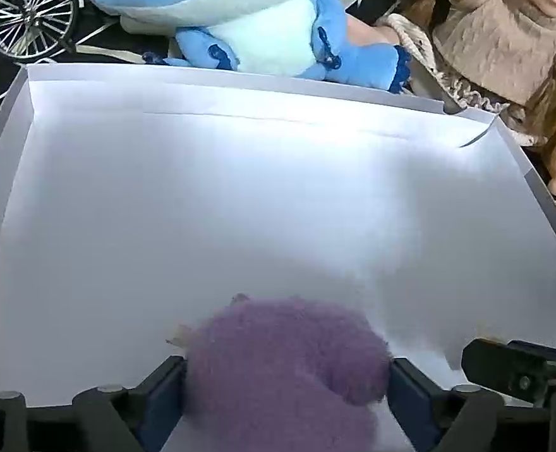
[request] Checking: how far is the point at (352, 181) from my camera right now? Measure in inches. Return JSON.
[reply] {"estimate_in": 9.8}
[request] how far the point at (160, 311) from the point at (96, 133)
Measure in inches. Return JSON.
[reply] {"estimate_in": 4.1}
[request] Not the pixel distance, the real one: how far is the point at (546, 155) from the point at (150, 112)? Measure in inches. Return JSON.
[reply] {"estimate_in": 11.3}
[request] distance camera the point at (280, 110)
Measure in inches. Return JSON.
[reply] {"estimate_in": 10.1}
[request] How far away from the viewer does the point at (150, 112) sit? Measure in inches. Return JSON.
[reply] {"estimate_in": 9.4}
